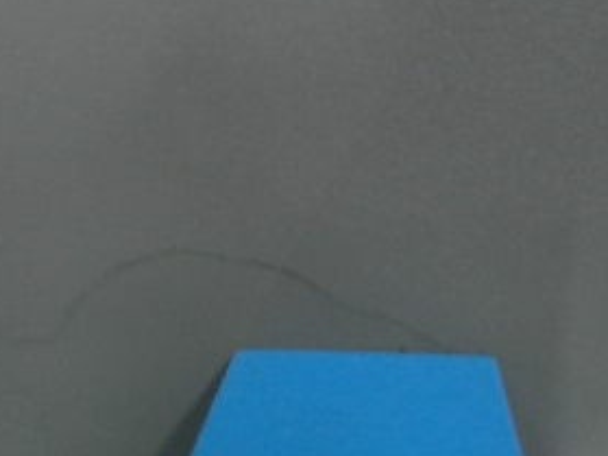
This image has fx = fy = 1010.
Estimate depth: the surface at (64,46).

About 18.2 cm

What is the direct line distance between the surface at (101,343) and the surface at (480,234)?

About 7.4 cm

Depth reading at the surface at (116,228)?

About 18.9 cm

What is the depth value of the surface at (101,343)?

About 19.4 cm

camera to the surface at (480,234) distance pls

About 18.3 cm

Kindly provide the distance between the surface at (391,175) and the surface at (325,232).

About 1.6 cm

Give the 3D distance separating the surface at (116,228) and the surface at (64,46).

About 3.5 cm

